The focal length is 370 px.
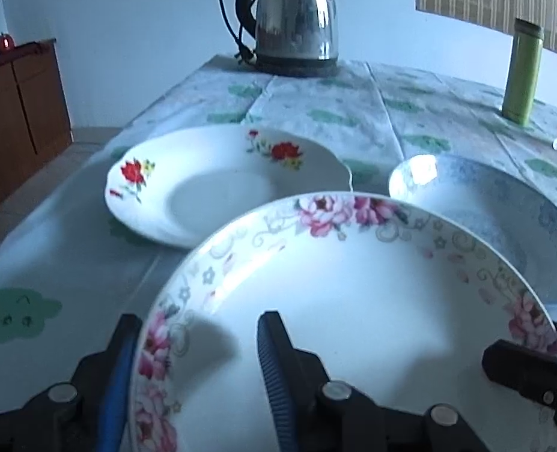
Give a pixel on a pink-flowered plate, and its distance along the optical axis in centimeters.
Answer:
[355,330], 15.3 centimeters

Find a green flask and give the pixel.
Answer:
(523, 72)

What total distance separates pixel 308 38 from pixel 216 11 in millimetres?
1390

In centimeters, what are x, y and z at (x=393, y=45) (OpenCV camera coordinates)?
(63.3, -90.5, 167.0)

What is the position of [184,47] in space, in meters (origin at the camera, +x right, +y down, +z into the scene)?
(-0.475, -0.991, 1.805)

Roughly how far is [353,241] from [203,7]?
1.930m

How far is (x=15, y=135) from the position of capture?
64.97 inches

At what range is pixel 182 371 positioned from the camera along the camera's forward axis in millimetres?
115

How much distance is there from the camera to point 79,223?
24.3 cm

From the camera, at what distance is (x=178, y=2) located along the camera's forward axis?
5.414 ft

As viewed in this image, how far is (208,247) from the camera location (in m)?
0.134

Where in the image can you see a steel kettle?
(292,11)

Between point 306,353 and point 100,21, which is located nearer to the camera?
point 306,353

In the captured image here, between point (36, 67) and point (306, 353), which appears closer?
point (306, 353)

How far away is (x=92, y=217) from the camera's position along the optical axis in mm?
250

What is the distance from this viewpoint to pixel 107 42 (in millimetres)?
1812

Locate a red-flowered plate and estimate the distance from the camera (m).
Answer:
(223,185), 0.290 m

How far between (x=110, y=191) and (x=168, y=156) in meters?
0.077

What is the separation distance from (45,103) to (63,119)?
21.7cm

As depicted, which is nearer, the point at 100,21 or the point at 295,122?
the point at 295,122

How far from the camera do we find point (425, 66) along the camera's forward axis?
1706 mm
